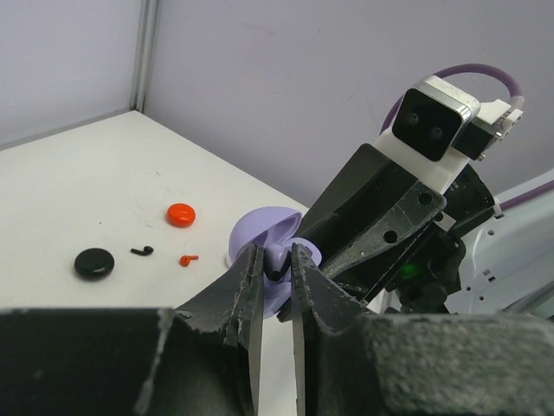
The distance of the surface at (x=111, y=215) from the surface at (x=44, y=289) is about 0.160 meters.
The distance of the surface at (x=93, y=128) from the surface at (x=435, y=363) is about 0.813 meters.
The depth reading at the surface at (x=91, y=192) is 0.571 meters.
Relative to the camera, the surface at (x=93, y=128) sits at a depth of 0.711 meters.
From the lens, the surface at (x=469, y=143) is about 0.213 meters away.
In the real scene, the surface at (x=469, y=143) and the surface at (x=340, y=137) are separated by 0.523 meters, point to point.
